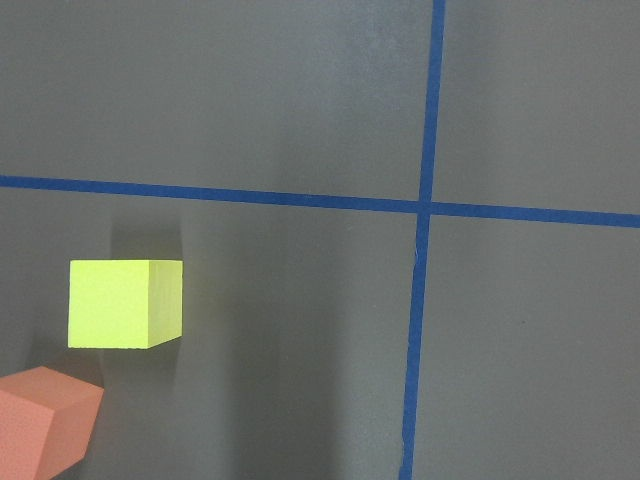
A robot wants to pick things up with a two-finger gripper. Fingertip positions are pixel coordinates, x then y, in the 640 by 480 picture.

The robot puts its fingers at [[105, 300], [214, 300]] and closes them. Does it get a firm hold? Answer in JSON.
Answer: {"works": false, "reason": "finger_hits_object"}

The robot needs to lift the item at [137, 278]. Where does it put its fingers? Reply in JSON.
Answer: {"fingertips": [[120, 249], [147, 351]]}

